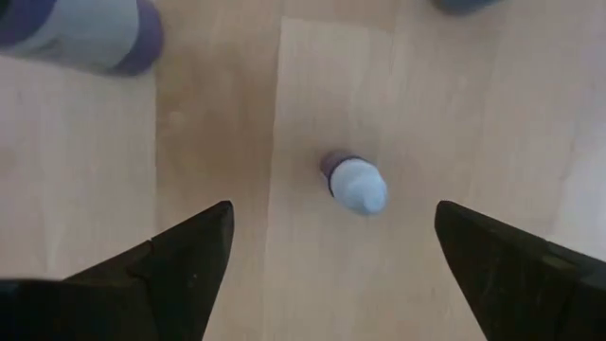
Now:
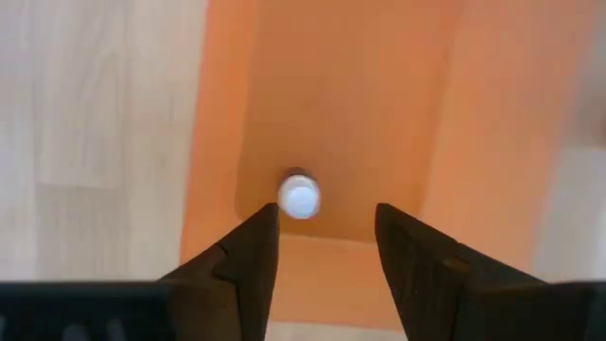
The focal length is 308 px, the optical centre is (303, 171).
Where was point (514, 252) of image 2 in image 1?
out of view
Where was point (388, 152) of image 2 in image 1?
out of view
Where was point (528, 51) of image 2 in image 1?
out of view
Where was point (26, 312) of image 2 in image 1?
on the gripper
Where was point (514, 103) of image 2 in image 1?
out of view
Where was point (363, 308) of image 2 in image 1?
out of view
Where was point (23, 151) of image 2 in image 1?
out of view
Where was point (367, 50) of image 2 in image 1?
out of view
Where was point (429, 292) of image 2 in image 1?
on the gripper
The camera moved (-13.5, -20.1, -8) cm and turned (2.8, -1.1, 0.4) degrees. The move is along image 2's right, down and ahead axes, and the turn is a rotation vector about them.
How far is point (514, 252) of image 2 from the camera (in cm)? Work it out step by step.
Match in image 1: out of view, so can't triangulate
Estimated depth: about 18.7 cm
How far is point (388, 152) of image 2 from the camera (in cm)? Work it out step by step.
Match in image 1: out of view, so can't triangulate
Estimated depth: about 17.1 cm
